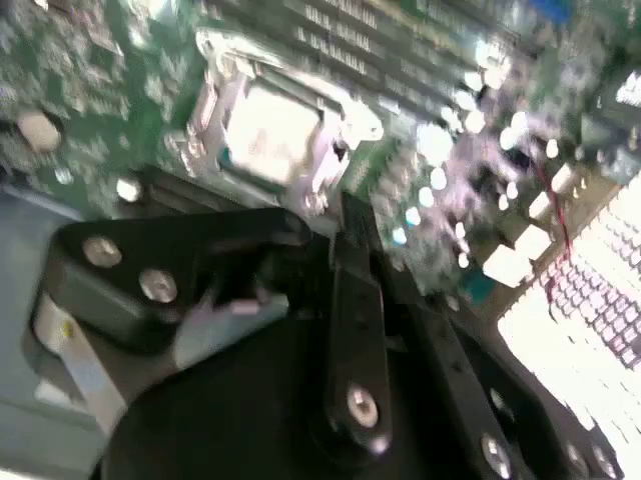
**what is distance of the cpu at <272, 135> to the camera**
0.208 metres

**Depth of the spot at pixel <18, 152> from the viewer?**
0.221 metres

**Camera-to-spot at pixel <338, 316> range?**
0.079 metres

